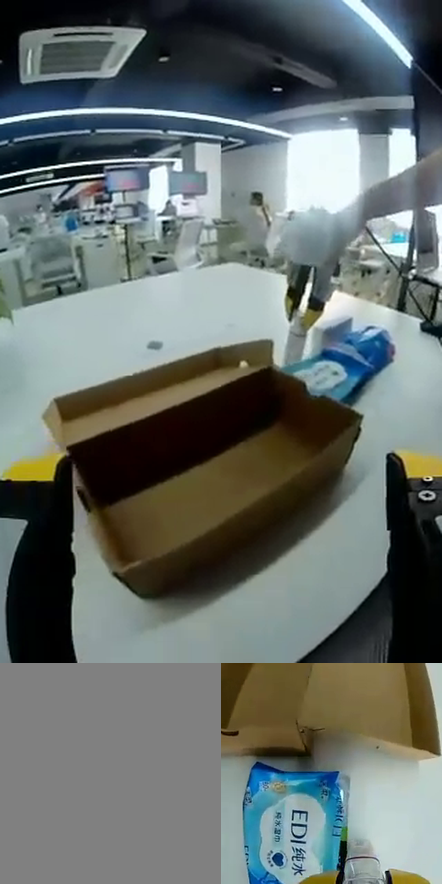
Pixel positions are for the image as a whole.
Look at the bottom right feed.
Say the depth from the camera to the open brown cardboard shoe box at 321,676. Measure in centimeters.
About 16.4 centimeters.

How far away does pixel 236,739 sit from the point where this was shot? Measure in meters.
About 0.166 meters.

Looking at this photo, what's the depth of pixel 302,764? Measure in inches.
About 9.1 inches.

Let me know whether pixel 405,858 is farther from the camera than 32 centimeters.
Nope.

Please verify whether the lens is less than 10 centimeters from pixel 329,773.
Nope.

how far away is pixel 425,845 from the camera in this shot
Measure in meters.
About 0.199 meters.

